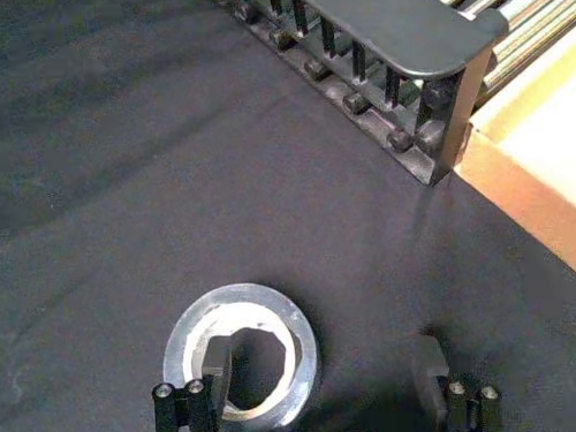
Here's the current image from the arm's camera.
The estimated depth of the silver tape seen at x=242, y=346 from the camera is 7.6 in.
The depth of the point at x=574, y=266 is 7.2 in.
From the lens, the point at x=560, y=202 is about 6.6 in away.
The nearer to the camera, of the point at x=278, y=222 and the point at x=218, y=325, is the point at x=218, y=325.
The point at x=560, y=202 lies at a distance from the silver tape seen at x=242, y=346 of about 5.5 in.
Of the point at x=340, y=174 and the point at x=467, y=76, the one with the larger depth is the point at x=340, y=174.
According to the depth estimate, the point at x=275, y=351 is 7.5 in from the camera.
